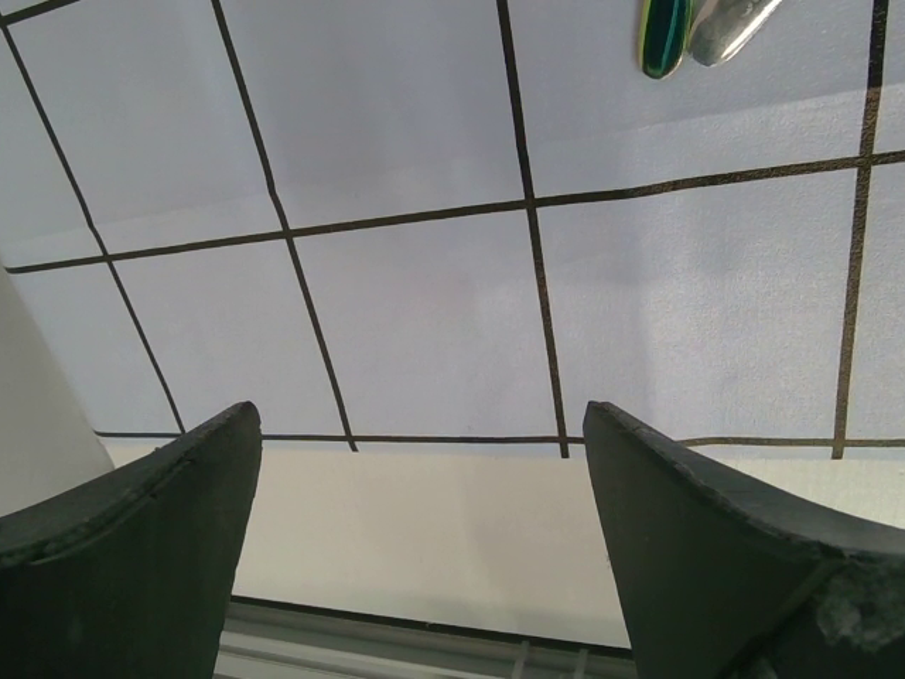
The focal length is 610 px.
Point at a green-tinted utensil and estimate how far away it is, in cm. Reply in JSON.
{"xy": [652, 57], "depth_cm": 14.8}
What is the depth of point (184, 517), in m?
0.101
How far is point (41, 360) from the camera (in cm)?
31.1
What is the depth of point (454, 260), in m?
0.191
